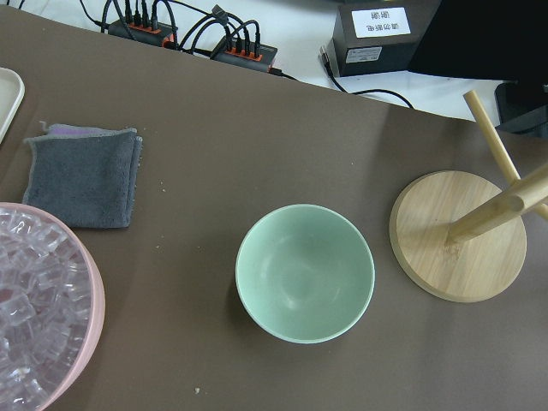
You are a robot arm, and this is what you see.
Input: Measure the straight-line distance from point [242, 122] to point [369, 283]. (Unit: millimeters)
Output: 252 mm
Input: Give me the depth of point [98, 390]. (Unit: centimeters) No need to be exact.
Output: 40 cm
